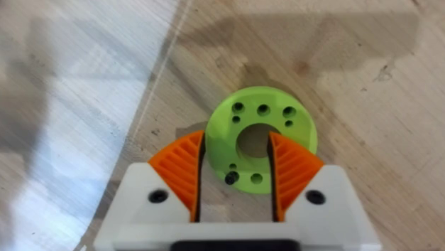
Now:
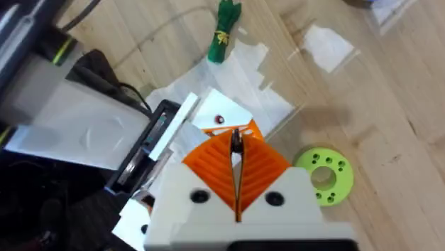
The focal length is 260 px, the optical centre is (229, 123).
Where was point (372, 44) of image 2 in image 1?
out of view
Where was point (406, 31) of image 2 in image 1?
out of view
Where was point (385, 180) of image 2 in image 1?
[374, 116]
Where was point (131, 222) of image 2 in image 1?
out of view
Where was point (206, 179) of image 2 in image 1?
on the gripper
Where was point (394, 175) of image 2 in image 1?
[391, 101]
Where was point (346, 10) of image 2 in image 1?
out of view
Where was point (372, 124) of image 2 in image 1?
[324, 15]
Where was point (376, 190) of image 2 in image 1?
[363, 138]
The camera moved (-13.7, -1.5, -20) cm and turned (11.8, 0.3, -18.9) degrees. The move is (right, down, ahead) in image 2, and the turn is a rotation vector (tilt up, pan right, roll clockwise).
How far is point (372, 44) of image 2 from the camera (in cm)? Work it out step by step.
Same point in image 1: out of view, so can't triangulate
Depth ≈ 39.5 cm
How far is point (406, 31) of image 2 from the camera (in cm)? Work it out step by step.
Same point in image 1: out of view, so can't triangulate
Depth ≈ 38.8 cm
